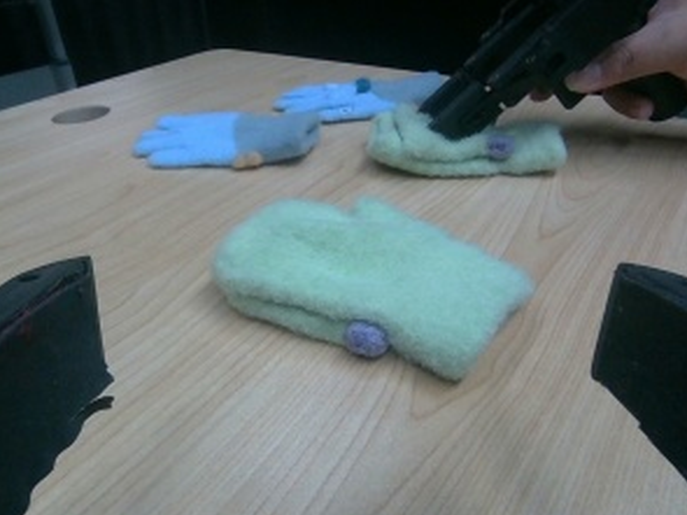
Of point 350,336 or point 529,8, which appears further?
point 529,8

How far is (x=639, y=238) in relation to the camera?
250 millimetres

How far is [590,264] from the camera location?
0.759 feet

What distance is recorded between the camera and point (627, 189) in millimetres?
291

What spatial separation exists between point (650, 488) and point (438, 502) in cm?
5.8

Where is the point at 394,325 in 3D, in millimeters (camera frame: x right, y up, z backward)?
(17, -23, -172)

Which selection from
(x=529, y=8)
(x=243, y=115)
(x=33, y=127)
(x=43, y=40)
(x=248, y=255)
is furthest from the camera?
(x=43, y=40)

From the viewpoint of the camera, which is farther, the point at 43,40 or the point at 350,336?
the point at 43,40

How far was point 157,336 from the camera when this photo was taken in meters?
0.190

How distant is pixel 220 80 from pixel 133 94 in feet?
0.282

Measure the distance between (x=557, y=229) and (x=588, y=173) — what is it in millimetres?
75

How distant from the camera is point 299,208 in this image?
0.719 ft

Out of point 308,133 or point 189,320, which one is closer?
point 189,320

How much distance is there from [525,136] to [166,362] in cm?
24.0

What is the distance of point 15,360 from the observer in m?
0.062

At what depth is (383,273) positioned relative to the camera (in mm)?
191

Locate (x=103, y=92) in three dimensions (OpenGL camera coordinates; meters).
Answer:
(-0.238, 0.164, -0.480)

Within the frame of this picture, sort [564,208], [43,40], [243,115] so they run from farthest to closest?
[43,40] → [243,115] → [564,208]

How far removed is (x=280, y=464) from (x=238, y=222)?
0.146 m

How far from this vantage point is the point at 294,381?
17.2 centimetres

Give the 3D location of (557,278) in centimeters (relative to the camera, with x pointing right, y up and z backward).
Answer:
(9.0, -0.9, -22.3)

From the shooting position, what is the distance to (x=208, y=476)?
0.464 feet

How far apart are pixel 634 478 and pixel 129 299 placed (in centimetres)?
18.7
